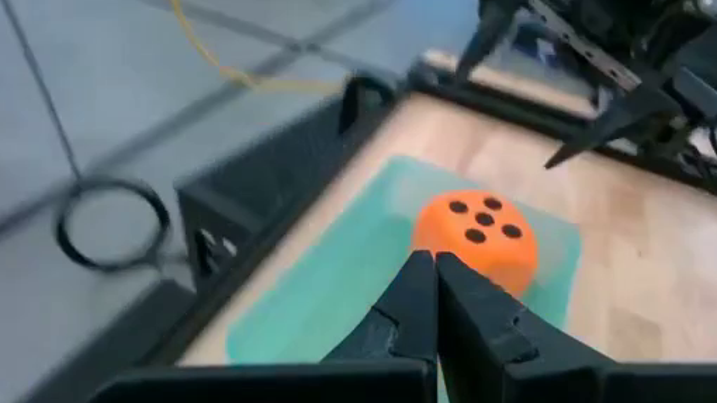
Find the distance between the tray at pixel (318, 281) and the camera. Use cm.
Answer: 36.6 centimeters
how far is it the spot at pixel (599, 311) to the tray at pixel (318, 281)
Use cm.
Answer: 25.4 centimeters
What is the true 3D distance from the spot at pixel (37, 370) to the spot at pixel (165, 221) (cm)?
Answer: 47.0 centimeters
